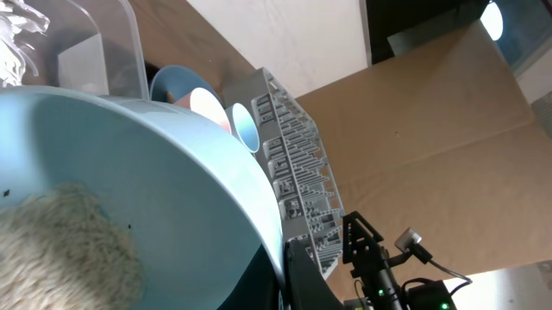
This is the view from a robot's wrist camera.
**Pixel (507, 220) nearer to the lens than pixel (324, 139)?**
Yes

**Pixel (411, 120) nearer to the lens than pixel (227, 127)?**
No

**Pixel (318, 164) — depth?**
941 mm

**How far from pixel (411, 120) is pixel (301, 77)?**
438 mm

